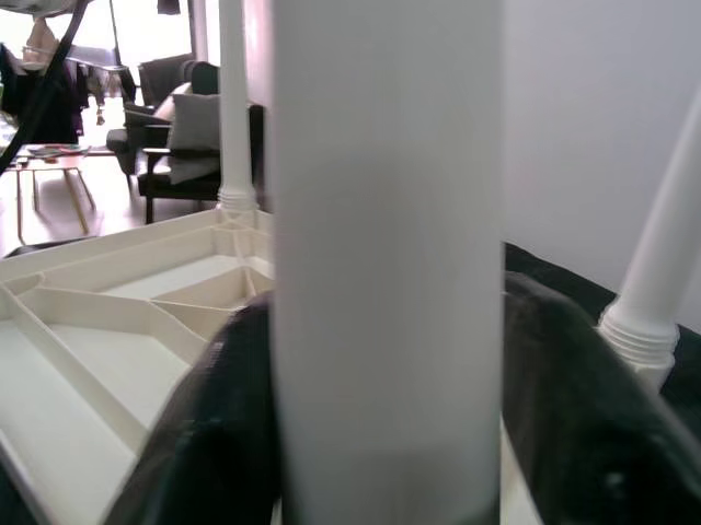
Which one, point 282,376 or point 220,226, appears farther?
point 220,226

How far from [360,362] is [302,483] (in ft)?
0.067

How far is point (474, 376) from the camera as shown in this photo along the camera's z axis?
61 millimetres

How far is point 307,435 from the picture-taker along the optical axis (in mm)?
61

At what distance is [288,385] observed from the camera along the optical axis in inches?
2.43

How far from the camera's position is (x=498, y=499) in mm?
67

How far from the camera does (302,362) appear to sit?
0.198 ft

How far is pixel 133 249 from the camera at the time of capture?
0.432 metres

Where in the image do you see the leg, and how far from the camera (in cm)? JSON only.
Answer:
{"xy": [383, 252], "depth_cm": 5.6}

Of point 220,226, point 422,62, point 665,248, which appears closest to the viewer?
point 422,62

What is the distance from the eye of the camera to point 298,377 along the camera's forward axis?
0.061 metres

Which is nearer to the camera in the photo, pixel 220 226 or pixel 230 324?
pixel 230 324

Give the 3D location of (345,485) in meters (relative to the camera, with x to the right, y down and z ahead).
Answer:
(-0.001, 0.031, 0.060)

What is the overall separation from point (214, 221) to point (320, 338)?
493 millimetres

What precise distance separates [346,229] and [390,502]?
0.038m

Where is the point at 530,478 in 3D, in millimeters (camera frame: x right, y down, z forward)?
(23, 29, 57)

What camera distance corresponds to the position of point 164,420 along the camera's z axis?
0.057 metres

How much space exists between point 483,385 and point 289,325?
28 mm
